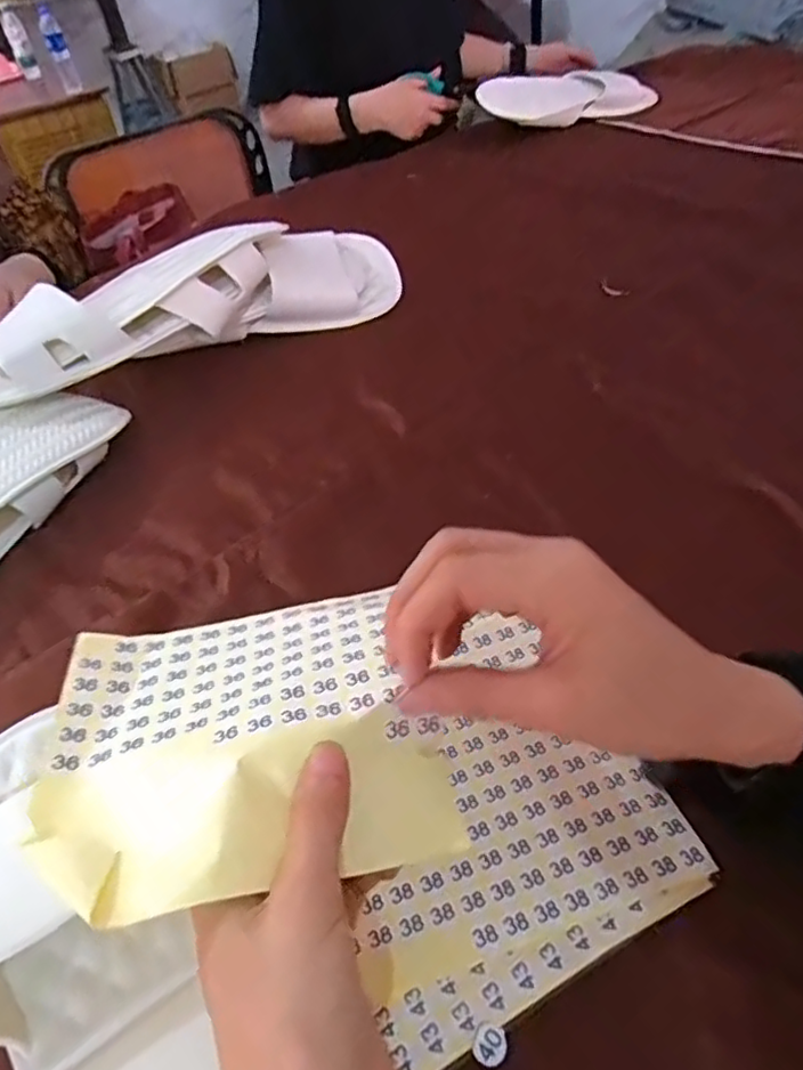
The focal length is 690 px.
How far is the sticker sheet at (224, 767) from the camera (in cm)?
29.6
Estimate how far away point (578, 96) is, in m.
1.054
